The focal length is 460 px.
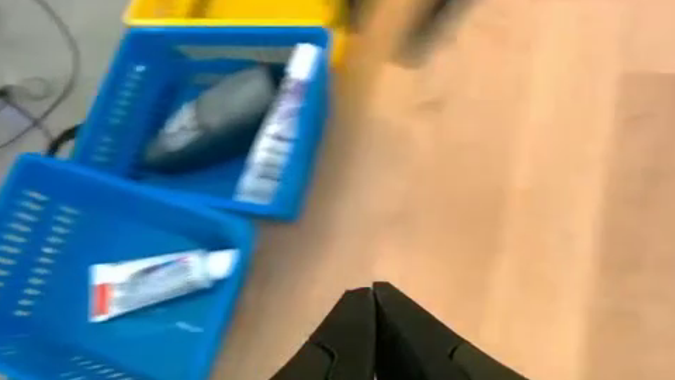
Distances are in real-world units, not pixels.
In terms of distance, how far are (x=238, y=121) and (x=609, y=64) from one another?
0.217 meters

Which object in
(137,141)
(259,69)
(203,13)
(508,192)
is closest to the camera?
(508,192)

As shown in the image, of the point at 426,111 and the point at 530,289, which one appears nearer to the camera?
the point at 530,289

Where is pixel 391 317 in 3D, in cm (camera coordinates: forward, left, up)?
(8.4, -1.0, -2.4)

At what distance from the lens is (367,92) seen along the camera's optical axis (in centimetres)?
30.5

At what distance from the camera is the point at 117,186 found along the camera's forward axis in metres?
0.256

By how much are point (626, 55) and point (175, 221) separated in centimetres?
27.6

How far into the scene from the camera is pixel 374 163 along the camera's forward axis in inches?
11.17

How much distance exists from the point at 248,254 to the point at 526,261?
14.5cm

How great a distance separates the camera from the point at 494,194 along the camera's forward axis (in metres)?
0.255

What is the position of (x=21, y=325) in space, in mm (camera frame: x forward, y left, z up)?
(268, 195, -83)

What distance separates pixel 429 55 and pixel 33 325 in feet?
0.999

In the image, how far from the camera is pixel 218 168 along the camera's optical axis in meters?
0.313

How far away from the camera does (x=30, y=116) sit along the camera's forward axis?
1751 millimetres

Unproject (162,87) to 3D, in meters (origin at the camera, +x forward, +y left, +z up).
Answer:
(0.331, 0.127, 0.074)

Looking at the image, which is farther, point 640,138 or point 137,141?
point 137,141

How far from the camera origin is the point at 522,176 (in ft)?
0.833

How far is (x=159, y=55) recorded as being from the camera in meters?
0.322

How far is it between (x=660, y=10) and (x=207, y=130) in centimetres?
27.3

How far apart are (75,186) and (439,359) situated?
0.273 m

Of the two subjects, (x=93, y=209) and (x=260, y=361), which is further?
(x=93, y=209)

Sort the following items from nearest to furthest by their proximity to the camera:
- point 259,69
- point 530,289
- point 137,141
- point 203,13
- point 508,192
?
point 530,289 → point 508,192 → point 259,69 → point 137,141 → point 203,13

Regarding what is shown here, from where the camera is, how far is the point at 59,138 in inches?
50.39
